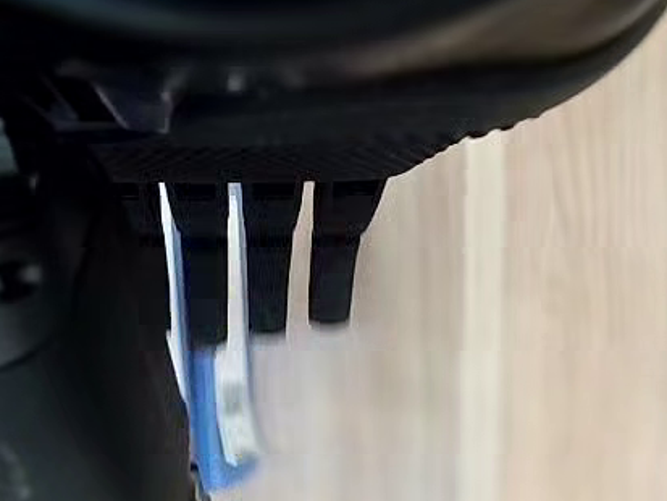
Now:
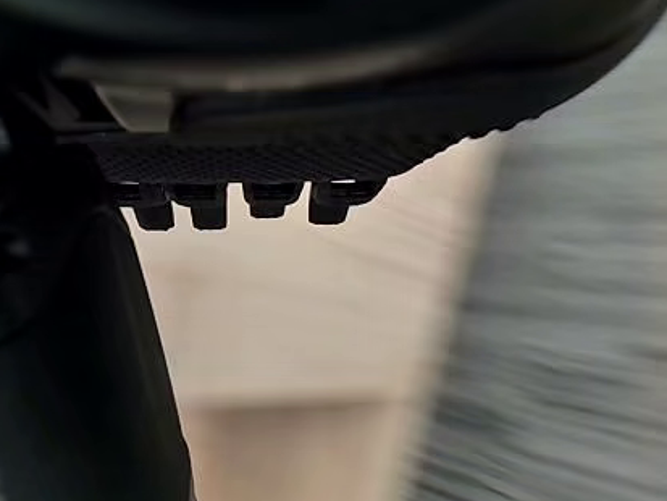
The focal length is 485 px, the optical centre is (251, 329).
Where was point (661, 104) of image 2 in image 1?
out of view
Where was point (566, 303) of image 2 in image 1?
out of view
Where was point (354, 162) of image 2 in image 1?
on the gripper
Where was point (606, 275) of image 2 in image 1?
out of view
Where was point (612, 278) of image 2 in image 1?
out of view
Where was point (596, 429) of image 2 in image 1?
out of view
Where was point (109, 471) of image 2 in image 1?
on the gripper
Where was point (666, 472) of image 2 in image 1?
out of view
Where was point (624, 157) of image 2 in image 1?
out of view
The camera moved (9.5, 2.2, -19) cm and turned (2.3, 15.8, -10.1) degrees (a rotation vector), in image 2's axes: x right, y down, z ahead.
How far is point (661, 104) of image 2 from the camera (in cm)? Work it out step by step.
Same point in image 1: out of view, so can't triangulate
Estimated depth ≈ 49.1 cm
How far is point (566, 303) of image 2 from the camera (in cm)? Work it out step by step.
Same point in image 1: out of view, so can't triangulate
Estimated depth ≈ 54.2 cm
